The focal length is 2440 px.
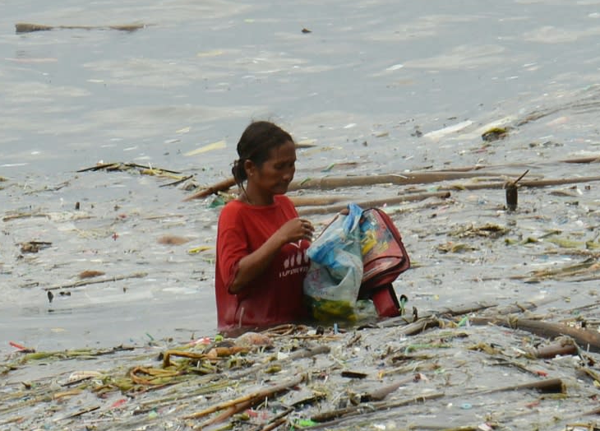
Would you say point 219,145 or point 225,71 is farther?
point 225,71

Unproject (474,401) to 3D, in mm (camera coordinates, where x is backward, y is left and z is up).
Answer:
(-7825, -561, -598)

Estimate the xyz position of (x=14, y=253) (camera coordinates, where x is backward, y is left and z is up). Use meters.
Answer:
(-17.87, 2.10, -0.28)

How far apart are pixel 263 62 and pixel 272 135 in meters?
21.0

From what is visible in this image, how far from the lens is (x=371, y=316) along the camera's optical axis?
11.6m

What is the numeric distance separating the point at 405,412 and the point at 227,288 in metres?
3.81

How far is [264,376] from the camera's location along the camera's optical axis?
29.8 feet

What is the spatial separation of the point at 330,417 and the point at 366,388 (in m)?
0.53

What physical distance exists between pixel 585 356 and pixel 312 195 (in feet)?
35.0

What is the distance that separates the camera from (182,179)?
22.1m

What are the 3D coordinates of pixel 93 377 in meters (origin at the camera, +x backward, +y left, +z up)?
(-10.19, 0.86, -0.68)

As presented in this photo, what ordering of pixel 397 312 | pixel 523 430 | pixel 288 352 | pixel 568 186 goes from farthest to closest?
pixel 568 186, pixel 397 312, pixel 288 352, pixel 523 430

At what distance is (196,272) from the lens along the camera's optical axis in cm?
1622

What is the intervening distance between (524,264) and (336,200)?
4472mm

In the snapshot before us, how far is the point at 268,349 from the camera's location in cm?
1017

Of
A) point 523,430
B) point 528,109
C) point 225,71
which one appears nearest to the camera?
point 523,430

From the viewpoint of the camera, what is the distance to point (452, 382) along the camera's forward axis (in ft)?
27.0

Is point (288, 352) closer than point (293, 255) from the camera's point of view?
Yes

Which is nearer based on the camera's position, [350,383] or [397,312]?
[350,383]

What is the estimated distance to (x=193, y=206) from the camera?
20.1m

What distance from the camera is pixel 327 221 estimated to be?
17563 millimetres

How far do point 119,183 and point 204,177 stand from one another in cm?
85

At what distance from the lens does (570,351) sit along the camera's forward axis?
8908 mm
